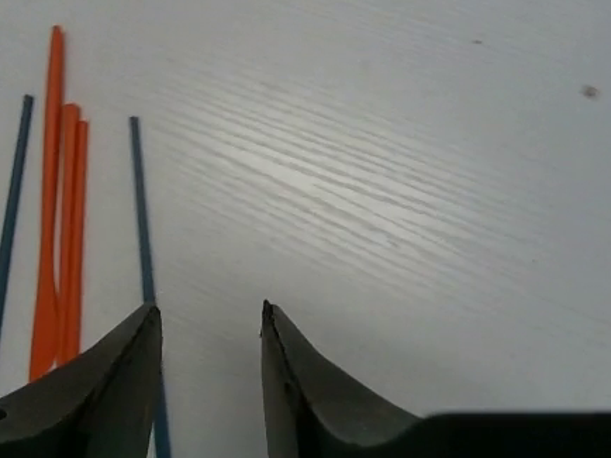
Operator: fingertips to the thin orange stick at 44,345, forward component along the approach axis only, in cm?
Robot: 6.2 centimeters
Operator: can u tell if the thin orange stick at 44,345 is left or right of gripper
Robot: left
Operator: Relative to the gripper, is the dark blue stick at 164,437 on the left? Reply YES or NO.
Robot: YES
